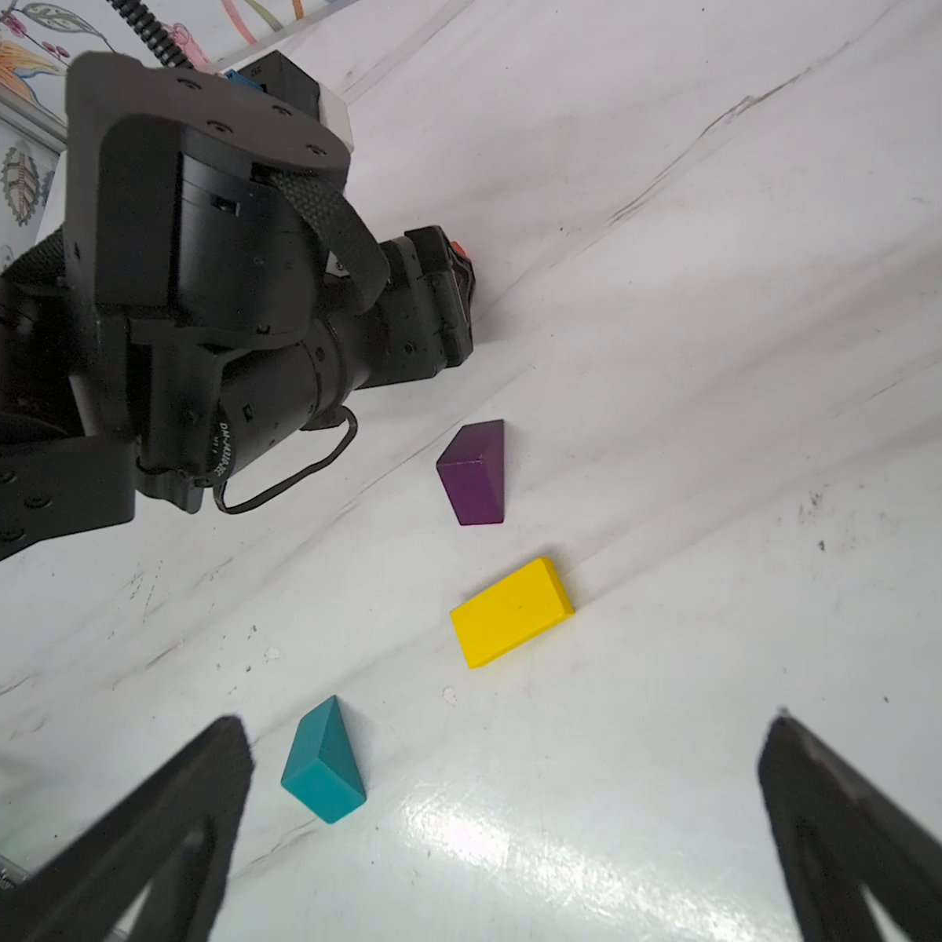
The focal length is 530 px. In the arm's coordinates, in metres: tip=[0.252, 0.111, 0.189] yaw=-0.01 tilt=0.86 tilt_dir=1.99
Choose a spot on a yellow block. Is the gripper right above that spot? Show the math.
Yellow block: at (522, 606)
Going straight down, the gripper lands at: (659, 663)
Offset right in the picture: about -0.063 m
Offset up in the picture: about 0.025 m
Picture right, in the arm's axes = (cos(yaw), sin(yaw)) = (cos(-0.01), sin(-0.01)) = (1.000, -0.010)
Picture up, in the arm's axes = (-sin(yaw), cos(yaw)) = (0.010, 1.000)
Move = offset right * picture right + offset up * picture up = -0.063 * (1.000, -0.010) + 0.025 * (0.010, 1.000) = (-0.063, 0.026) m
Goal = tip + move = (0.252, 0.111) + (-0.063, 0.026) = (0.189, 0.137) m
Length of the move = sqrt((-0.063)^2 + 0.026^2) = 0.068 m
Lined up (within 0.02 m)? 0.068 >= 0.02, so no
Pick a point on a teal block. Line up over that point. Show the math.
Teal block: at (323, 779)
Going straight down, the gripper lands at: (659, 663)
Offset right in the picture: about -0.182 m
Offset up in the picture: about -0.059 m
Picture right, in the arm's axes = (cos(yaw), sin(yaw)) = (cos(-0.01), sin(-0.01)) = (1.000, -0.010)
Picture up, in the arm's axes = (-sin(yaw), cos(yaw)) = (0.010, 1.000)
Move = offset right * picture right + offset up * picture up = -0.182 * (1.000, -0.010) + (-0.059) * (0.010, 1.000) = (-0.183, -0.057) m
Goal = tip + move = (0.252, 0.111) + (-0.183, -0.057) = (0.069, 0.054) m
Length of the move = sqrt((-0.183)^2 + (-0.057)^2) = 0.192 m
Already lined up (within 0.02 m)? 0.192 >= 0.02, so no
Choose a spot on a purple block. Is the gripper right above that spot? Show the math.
Purple block: at (469, 465)
Going straight down, the gripper lands at: (659, 663)
Offset right in the picture: about -0.087 m
Offset up in the picture: about 0.094 m
Picture right, in the arm's axes = (cos(yaw), sin(yaw)) = (cos(-0.01), sin(-0.01)) = (1.000, -0.010)
Picture up, in the arm's axes = (-sin(yaw), cos(yaw)) = (0.010, 1.000)
Move = offset right * picture right + offset up * picture up = -0.087 * (1.000, -0.010) + 0.094 * (0.010, 1.000) = (-0.086, 0.095) m
Goal = tip + move = (0.252, 0.111) + (-0.086, 0.095) = (0.166, 0.206) m
Length of the move = sqrt((-0.086)^2 + 0.095^2) = 0.128 m
Lined up (within 0.02 m)? 0.128 >= 0.02, so no
